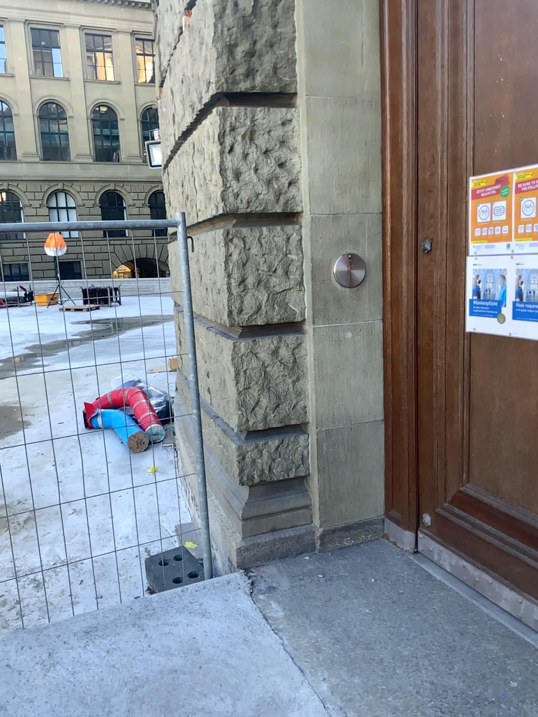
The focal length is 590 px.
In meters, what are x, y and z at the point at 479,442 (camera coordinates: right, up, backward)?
(0.88, -0.38, -2.46)

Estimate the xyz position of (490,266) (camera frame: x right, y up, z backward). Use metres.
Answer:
(0.85, 0.32, -2.26)

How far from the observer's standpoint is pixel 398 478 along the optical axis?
9.69ft

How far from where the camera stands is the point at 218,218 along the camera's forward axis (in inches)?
107

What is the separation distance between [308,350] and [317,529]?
0.91 metres

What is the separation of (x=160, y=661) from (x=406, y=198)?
216 centimetres

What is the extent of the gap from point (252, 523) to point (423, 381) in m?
1.10

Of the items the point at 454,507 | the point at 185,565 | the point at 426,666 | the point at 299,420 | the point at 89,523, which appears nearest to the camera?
the point at 426,666

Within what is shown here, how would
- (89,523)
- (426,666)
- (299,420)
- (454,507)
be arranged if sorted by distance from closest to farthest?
(426,666), (454,507), (299,420), (89,523)

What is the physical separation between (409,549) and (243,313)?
4.58ft

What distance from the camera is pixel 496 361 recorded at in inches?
90.7

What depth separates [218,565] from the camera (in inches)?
119

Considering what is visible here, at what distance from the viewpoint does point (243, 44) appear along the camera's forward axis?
2.57 meters

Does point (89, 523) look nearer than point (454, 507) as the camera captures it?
No

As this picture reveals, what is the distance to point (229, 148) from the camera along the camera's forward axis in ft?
8.63

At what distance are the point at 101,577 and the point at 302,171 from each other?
2.47 metres

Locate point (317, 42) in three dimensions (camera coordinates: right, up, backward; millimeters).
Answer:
(214, 1352, -2598)

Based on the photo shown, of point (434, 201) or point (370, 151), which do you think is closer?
point (434, 201)

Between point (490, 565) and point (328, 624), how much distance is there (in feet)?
2.33

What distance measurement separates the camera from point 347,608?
2.47m

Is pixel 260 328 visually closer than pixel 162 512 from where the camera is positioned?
Yes

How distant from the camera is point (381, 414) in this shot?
9.77 ft

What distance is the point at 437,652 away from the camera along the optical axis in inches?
85.5
